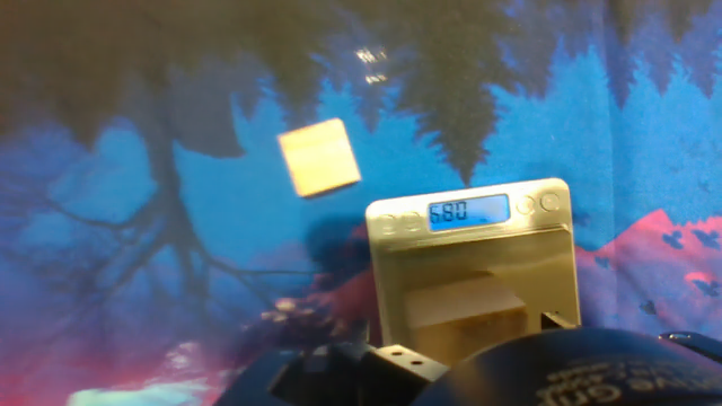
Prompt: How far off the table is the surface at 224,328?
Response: Approx. 0 centimeters

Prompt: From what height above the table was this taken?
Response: Approx. 27 centimeters

